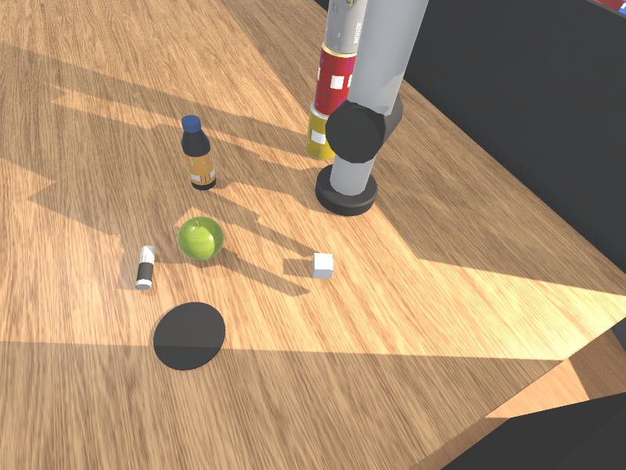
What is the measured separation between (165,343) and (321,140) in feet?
1.564

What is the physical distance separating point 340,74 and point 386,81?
0.155 metres

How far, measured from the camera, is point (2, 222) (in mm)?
539

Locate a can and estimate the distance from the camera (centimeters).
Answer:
(332, 80), 57.5 centimeters

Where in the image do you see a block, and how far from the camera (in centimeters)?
(322, 265), 52.5 centimeters

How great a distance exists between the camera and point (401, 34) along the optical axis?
39.4 centimetres

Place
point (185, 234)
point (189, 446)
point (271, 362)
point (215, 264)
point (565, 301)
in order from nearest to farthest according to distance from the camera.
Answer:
point (189, 446) < point (271, 362) < point (185, 234) < point (215, 264) < point (565, 301)

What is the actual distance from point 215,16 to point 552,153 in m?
1.110

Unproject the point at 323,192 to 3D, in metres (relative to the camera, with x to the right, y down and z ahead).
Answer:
(0.020, -0.082, 0.619)

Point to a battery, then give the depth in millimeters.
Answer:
(145, 268), 497 millimeters

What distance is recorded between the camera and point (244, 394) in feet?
1.404

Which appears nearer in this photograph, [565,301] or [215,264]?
[215,264]

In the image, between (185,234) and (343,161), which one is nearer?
(185,234)

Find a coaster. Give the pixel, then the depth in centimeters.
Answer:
[189,336], 46.0 centimeters

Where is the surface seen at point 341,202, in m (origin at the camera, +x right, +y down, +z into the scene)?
(0.054, -0.061, 0.608)

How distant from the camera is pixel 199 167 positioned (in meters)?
0.584

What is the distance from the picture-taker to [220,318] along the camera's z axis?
0.481 m

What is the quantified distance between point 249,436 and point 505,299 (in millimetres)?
470

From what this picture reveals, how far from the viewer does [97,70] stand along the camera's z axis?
2.733ft

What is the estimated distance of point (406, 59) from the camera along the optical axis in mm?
430

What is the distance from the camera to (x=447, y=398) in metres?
0.455
